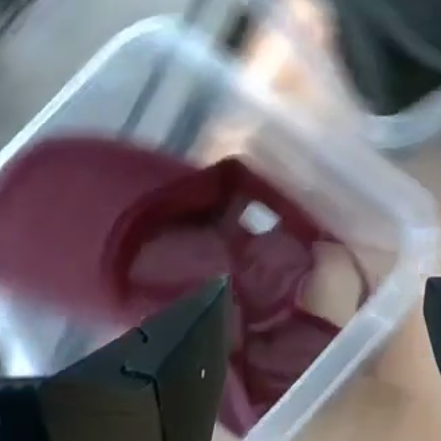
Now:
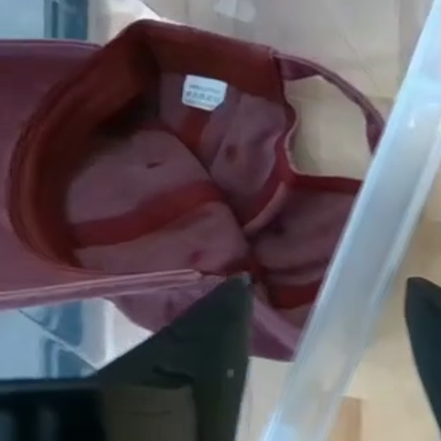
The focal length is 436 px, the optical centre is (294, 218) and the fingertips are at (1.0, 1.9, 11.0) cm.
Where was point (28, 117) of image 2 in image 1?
[136, 199]
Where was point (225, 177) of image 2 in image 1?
[246, 288]
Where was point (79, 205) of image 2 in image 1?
[140, 265]
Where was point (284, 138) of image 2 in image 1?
[301, 278]
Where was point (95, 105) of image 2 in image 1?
[183, 201]
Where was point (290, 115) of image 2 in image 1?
[310, 263]
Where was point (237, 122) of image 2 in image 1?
[274, 252]
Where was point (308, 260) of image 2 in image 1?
[281, 372]
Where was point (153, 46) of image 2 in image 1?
[238, 174]
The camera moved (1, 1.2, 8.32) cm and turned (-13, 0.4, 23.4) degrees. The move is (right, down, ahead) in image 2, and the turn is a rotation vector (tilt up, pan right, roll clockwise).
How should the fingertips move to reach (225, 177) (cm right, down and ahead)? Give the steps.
Match in image 1: (246, 288)
Lens distortion: small
Corrected for the turn = (246, 288) rotated by (13, -0.4, -23.4) degrees = (255, 205)
Shift in x = 255 - 225 = 30 px
Pixels from centre = 255 - 294 = -39 px
Depth = (focal length · move right - pixels from centre · move ahead) / shift = (436 · 1 - (-39) · 8.32) / 30 = (436 - (-324.48)) / 30 = 760.48 / 30 = 25.3 cm
Right of the camera = (x - centre x) · depth / focal length = (225 - 294) · 25.3 / 436 = -4.0 cm
Down from the camera = (y - centre y) · depth / focal length = (177 - 218) · 25.3 / 436 = -2.4 cm
Offset = (right, down, depth) - fingertips = (-4.0, -2.4, 25.3) - (1.0, 1.9, 11.0) = (-5.0, -4.3, 14.3) cm
Would the fingertips close on that exact spot? no
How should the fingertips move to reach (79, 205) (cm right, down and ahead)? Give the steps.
Match in image 1: (140, 265)
Lens distortion: small
Corrected for the turn = (140, 265) rotated by (13, -0.4, -23.4) degrees = (150, 226)
Shift in x = 150 - 79 = 71 px
Pixels from centre = 150 - 294 = -144 px
Depth = (focal length · move right - pixels from centre · move ahead) / shift = (436 · 1 - (-144) · 8.32) / 71 = (436 - (-1198.08)) / 71 = 1634.08 / 71 = 23.0 cm
Right of the camera = (x - centre x) · depth / focal length = (79 - 294) · 23.0 / 436 = -11.3 cm
Down from the camera = (y - centre y) · depth / focal length = (205 - 218) · 23.0 / 436 = -0.7 cm
Offset = (right, down, depth) - fingertips = (-11.3, -0.7, 23.0) - (1.0, 1.9, 11.0) = (-12.3, -2.6, 12.0) cm
Would the fingertips close on that exact spot? no
